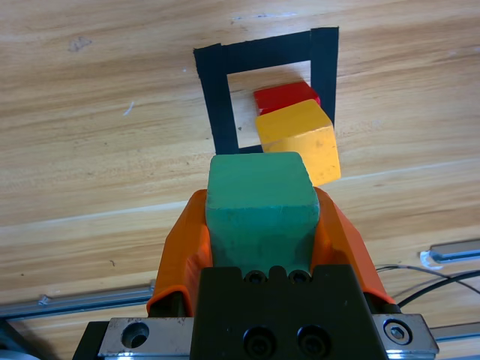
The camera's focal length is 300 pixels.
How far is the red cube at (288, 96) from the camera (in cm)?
20.5
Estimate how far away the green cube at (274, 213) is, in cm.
11.1
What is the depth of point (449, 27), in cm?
20.7
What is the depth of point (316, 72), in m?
0.220
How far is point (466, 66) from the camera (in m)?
0.223
